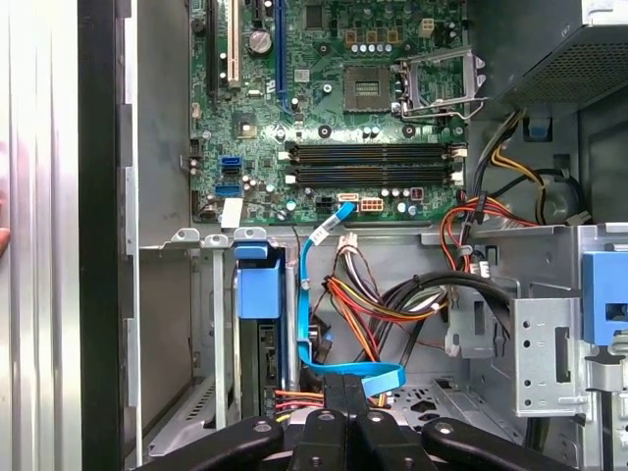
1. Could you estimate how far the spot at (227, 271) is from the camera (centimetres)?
21.5 cm.
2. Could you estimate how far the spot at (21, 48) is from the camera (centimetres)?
36.2 cm.
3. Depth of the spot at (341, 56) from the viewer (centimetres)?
34.7 cm.
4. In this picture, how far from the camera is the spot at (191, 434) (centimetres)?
23.0 cm.
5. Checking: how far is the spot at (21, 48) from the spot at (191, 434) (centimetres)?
38.3 cm.
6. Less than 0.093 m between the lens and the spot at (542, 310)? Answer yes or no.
No.
